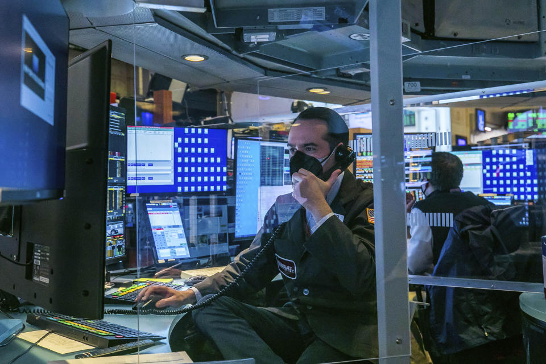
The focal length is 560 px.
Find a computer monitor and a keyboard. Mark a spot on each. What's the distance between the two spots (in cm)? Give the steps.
Computer monitor: pixel (116, 186), depth ≈ 206.2 cm
Keyboard: pixel (89, 329), depth ≈ 146.6 cm
Difference across the image ≈ 37.9 cm
Depth difference = 206.2 - 146.6 = 59.6 cm
Distance = √(difference across the image² + depth difference²) = √(37.9² + 59.6²) = 70.6 cm
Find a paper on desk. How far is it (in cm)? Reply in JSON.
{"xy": [54, 342], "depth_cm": 142.3}
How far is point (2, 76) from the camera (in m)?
0.95
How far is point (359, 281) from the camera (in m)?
1.20
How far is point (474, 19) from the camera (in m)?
2.33
